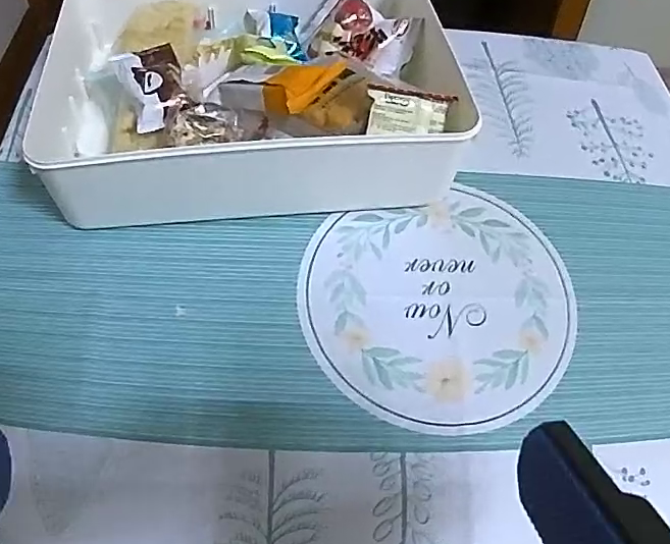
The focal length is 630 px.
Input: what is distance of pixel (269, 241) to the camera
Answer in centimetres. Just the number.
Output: 45.2
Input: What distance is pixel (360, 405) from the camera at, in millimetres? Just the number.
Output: 391
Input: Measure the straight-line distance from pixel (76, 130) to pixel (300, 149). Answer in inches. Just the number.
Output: 8.5
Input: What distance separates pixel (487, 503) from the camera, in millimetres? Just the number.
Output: 362
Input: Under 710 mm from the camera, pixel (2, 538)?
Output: yes
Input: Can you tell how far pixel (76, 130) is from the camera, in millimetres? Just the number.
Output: 486
